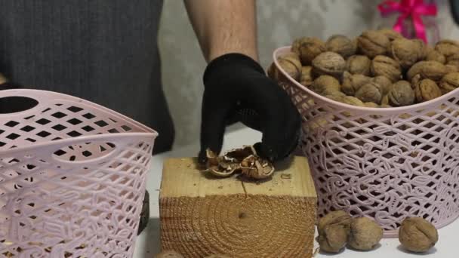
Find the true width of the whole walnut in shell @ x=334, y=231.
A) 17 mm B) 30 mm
B)
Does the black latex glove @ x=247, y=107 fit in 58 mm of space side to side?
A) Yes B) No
B)
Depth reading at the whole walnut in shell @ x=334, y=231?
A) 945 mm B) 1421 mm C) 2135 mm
A)
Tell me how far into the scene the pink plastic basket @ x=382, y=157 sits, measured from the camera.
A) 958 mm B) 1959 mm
A)
